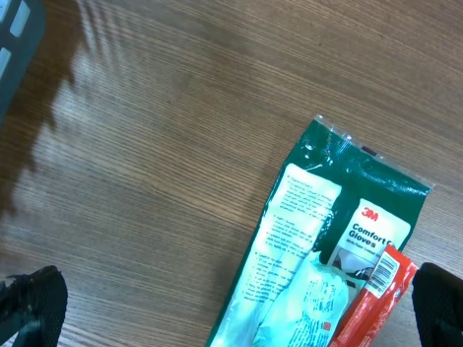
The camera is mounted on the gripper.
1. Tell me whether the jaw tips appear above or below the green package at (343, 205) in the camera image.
below
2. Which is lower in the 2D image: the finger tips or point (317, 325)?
point (317, 325)
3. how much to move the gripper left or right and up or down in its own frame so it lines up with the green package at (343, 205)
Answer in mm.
right by 82 mm, down by 74 mm
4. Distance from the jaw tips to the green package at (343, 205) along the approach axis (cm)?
roughly 16.0 cm
